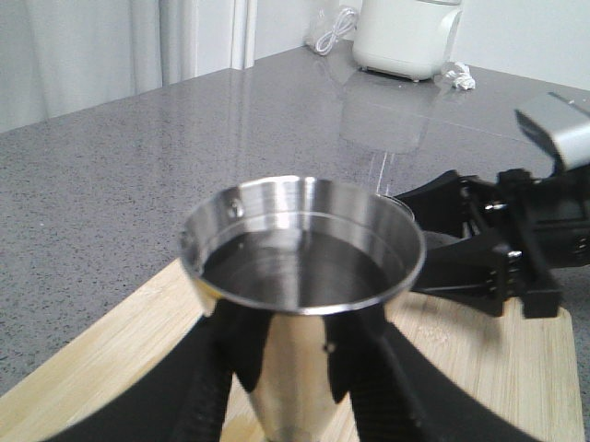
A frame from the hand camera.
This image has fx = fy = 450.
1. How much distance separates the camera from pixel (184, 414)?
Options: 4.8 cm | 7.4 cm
7.4 cm
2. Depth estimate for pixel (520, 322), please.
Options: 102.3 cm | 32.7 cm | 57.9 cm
32.7 cm
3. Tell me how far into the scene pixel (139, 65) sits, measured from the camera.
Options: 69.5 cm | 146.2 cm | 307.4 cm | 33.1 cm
69.5 cm
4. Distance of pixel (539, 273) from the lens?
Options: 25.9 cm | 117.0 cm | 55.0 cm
25.9 cm
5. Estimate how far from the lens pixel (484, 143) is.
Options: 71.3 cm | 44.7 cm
71.3 cm
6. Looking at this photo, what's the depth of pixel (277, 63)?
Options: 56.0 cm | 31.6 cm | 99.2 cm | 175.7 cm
99.2 cm
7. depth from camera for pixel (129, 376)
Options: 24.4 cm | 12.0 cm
24.4 cm
